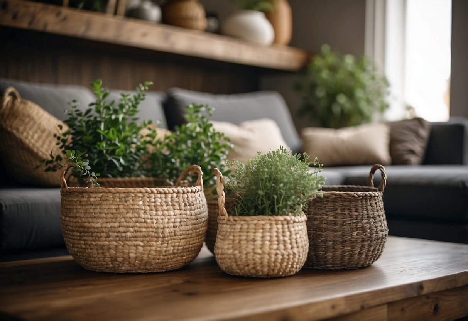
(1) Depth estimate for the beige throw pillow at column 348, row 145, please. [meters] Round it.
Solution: The beige throw pillow at column 348, row 145 sits about 3.47 m away.
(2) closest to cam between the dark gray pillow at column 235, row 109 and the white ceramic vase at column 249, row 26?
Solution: The dark gray pillow sits closer.
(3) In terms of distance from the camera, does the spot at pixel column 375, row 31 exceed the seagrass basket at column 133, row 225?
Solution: yes
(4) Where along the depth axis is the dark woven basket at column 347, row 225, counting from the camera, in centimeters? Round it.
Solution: Estimated at 179 cm.
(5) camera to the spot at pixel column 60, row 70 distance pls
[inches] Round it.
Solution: About 140 in.
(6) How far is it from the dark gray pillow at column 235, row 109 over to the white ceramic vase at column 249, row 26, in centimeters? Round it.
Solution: The distance is about 71 cm.
